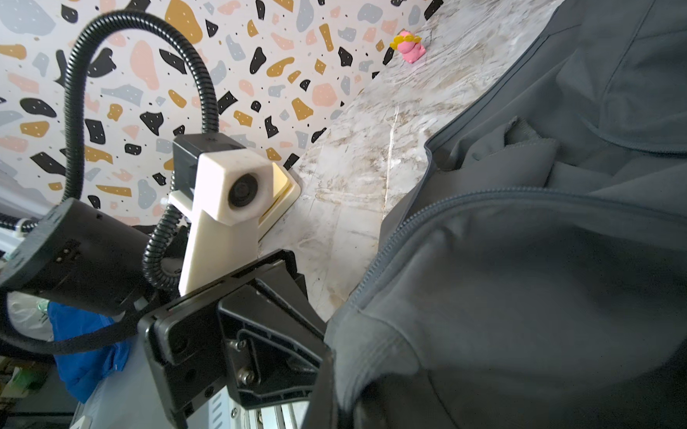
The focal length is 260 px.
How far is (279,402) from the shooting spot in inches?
5.52

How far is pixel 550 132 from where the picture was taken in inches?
9.83

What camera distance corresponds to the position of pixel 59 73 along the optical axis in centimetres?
44.8

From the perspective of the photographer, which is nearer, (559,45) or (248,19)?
(559,45)

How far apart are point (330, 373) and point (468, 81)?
43.3cm

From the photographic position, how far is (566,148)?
0.766 feet

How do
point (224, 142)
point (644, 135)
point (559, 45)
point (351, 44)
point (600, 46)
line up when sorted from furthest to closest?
point (351, 44), point (559, 45), point (600, 46), point (644, 135), point (224, 142)

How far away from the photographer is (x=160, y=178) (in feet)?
1.891

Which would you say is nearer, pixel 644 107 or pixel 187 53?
pixel 187 53

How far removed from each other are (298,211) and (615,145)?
1.353ft

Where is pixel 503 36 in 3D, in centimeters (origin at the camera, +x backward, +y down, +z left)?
(-39.8, -25.4, -24.5)

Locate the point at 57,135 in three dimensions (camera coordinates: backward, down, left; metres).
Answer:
(-0.480, -0.137, 0.524)

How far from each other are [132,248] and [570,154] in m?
0.358

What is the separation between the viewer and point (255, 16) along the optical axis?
519 millimetres

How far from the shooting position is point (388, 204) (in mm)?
357

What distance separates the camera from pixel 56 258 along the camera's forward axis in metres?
0.148

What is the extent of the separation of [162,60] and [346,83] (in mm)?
378

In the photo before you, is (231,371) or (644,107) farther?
(644,107)

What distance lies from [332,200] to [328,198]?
12 mm

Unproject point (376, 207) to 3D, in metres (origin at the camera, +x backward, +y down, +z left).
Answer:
(-0.368, -0.008, -0.046)

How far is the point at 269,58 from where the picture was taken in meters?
0.558

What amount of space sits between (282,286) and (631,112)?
0.948 ft

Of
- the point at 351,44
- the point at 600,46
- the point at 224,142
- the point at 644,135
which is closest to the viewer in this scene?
the point at 224,142
